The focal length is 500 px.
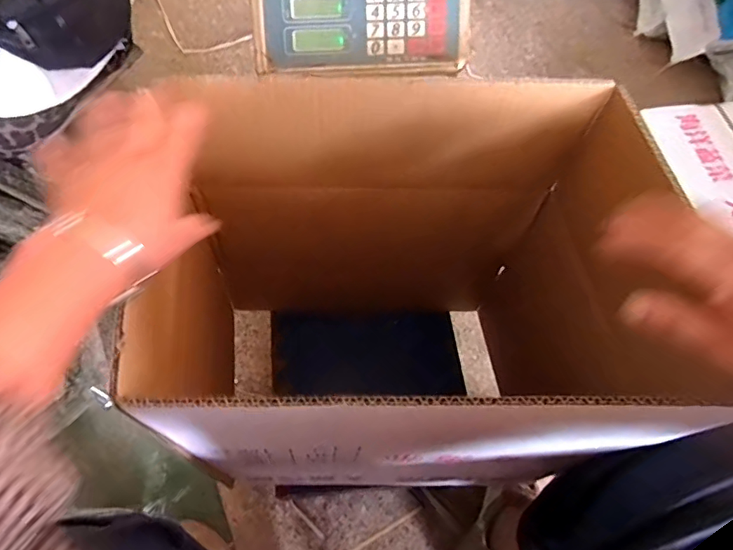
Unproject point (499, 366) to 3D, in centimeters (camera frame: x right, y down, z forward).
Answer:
(19.5, 13.7, 75.9)

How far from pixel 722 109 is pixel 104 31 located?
3.550 ft

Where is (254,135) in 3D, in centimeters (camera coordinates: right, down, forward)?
(-10.6, -13.1, 46.8)

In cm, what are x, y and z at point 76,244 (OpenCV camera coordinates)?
(-15.2, -1.6, 25.0)

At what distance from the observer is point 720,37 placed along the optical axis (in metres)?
1.246

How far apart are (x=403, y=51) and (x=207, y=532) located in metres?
0.684

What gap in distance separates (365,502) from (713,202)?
0.752m

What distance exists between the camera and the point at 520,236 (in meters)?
0.661

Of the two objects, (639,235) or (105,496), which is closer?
(639,235)

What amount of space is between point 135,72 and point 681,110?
116.0 cm

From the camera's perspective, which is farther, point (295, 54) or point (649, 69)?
point (649, 69)

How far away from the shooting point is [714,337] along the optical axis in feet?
0.950

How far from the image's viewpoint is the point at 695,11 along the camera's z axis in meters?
1.279

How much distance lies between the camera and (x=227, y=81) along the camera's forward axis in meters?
0.420

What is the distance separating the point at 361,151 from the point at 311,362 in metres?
0.363

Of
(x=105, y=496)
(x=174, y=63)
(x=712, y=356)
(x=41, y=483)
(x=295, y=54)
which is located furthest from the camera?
(x=174, y=63)

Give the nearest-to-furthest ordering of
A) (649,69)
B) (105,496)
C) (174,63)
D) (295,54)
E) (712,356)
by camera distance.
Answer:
(712,356), (295,54), (105,496), (174,63), (649,69)

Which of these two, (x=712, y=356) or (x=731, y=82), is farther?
(x=731, y=82)

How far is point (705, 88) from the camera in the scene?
1.276m

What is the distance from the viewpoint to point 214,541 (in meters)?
0.677

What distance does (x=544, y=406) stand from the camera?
303 mm

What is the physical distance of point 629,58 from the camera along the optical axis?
1.365 meters

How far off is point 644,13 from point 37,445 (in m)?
1.636
